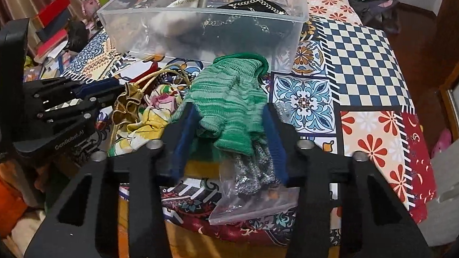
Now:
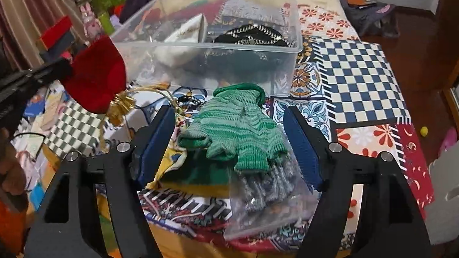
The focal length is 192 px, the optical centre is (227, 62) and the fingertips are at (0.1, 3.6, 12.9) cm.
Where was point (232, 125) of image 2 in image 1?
[219, 98]
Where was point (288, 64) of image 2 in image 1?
[291, 39]
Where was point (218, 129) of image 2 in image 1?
[205, 104]
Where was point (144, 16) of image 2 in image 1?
out of view
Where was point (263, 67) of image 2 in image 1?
[264, 41]
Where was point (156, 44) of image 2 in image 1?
[151, 11]
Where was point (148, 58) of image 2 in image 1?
[143, 29]
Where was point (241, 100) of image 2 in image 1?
[237, 69]
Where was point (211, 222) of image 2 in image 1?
[201, 207]
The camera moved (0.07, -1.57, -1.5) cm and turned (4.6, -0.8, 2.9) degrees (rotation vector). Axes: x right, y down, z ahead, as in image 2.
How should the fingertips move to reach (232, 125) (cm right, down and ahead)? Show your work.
Match in image 1: (219, 98)
Lens distortion: too large to triangulate
Depth ≈ 14.0 cm
Right of the camera ≈ 0.4 cm
Down from the camera ≈ 4.8 cm
Offset = (right, down, depth) - fingertips = (0.4, 4.8, 14.0) - (0.1, 3.6, 12.9) = (0.3, 1.2, 1.1) cm
Would the fingertips close on that exact spot? maybe
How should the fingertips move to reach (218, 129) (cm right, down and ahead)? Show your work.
Match in image 1: (205, 104)
Lens distortion: too large to triangulate
Depth ≈ 13.6 cm
Right of the camera ≈ -0.7 cm
Down from the camera ≈ 5.0 cm
Offset = (right, down, depth) - fingertips = (-0.7, 5.0, 13.6) - (0.1, 3.6, 12.9) = (-0.8, 1.4, 0.7) cm
Would the fingertips close on that exact spot? maybe
